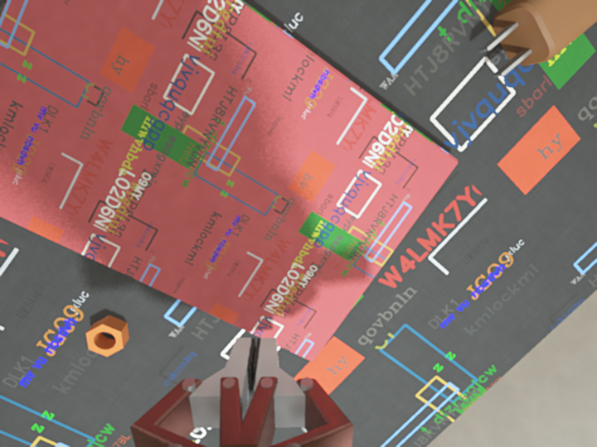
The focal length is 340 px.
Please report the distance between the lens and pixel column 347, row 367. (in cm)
19.8 cm or so.
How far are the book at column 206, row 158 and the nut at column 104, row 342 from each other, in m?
Estimated: 0.110 m.
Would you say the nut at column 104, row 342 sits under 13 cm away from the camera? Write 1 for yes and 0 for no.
0
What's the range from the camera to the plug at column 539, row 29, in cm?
About 13.2 cm.
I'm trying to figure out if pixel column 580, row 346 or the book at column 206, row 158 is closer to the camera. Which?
The book at column 206, row 158, by the look of it.
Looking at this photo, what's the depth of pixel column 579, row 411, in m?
Close to 0.413 m.
